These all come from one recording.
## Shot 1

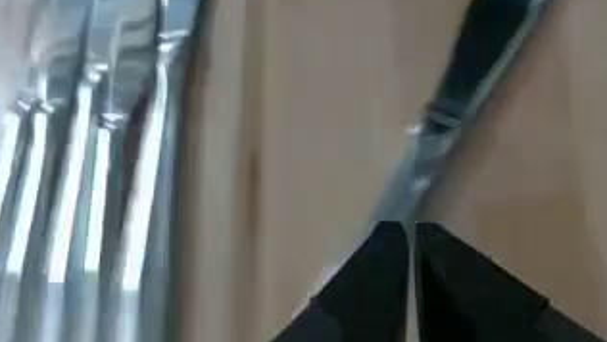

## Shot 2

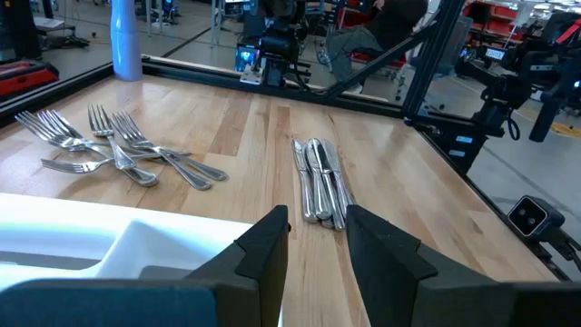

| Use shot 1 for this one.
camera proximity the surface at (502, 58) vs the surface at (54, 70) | the surface at (502, 58) |
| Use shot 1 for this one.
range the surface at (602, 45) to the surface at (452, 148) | 4.6 centimeters |
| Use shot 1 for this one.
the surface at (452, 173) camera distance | 16.0 centimeters |
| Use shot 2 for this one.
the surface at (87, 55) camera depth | 315.3 centimeters |
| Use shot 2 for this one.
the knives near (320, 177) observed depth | 43.6 centimeters |
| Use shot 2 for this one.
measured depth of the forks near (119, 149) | 41.4 centimeters |
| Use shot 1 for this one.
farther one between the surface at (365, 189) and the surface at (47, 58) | the surface at (47, 58) |
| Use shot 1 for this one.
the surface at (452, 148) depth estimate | 16.2 centimeters |
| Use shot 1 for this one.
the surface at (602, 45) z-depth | 15.0 centimeters |
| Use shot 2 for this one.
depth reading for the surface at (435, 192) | 48.5 centimeters |
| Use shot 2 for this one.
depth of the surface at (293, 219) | 36.0 centimeters |
